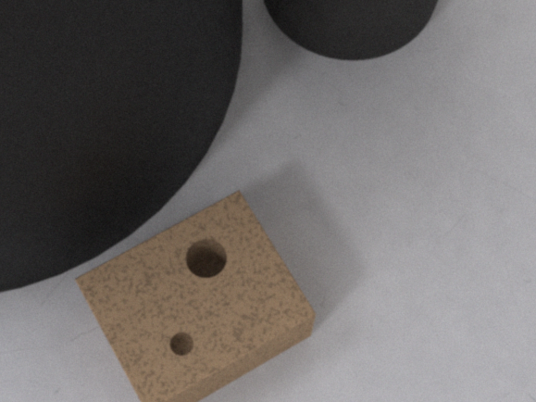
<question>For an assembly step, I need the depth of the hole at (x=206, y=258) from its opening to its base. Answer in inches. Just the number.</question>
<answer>1.0</answer>
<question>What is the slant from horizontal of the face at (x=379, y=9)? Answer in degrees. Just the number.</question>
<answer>88</answer>
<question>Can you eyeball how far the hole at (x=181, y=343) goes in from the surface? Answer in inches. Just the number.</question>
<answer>0.3</answer>
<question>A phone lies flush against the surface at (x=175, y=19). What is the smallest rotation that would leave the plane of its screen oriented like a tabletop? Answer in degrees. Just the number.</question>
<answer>90</answer>
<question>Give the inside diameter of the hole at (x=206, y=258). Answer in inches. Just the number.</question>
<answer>0.6</answer>
